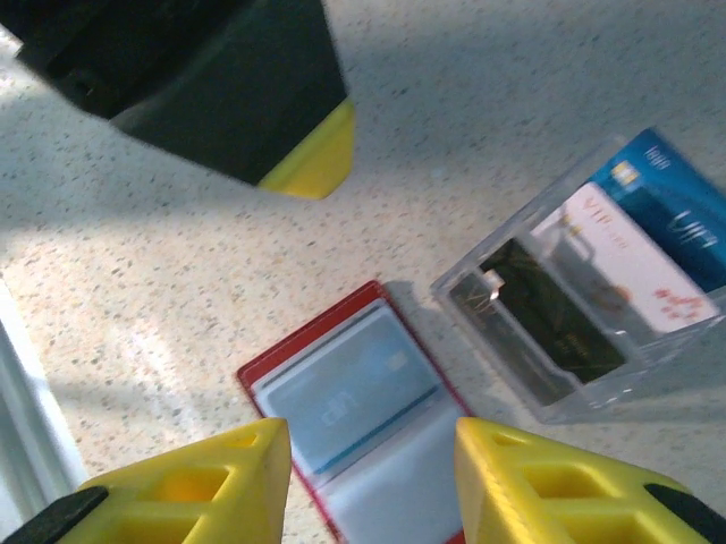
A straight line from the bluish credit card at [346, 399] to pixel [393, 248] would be 10 cm long.
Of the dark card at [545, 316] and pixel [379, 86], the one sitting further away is pixel [379, 86].
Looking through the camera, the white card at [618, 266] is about 23 cm away.
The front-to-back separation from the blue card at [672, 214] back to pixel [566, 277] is 3 cm.
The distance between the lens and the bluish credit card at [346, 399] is 26 cm.
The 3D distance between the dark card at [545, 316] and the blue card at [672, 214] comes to 8 cm.
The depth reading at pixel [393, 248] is 28 cm.
